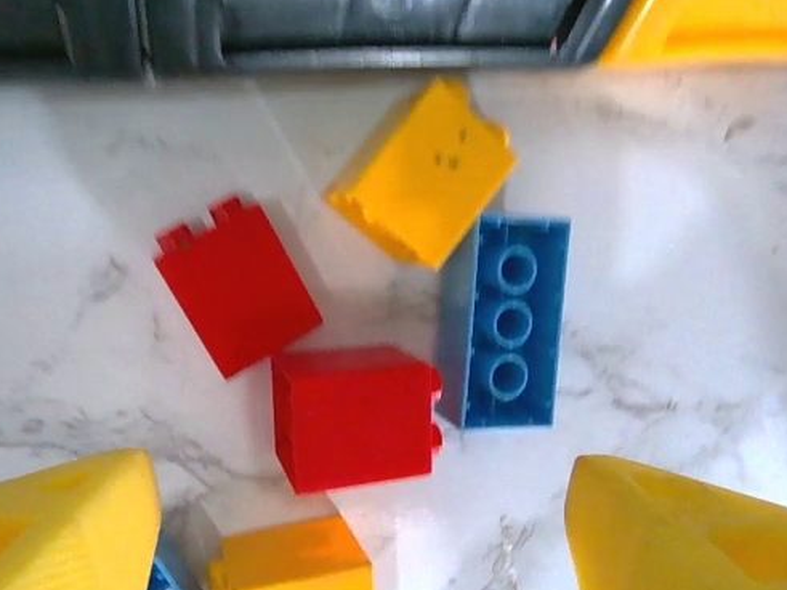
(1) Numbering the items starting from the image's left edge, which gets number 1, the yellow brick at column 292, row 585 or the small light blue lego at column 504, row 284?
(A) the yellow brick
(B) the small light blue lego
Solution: (A)
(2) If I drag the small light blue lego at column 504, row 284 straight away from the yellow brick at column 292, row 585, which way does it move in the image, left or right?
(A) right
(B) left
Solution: (A)
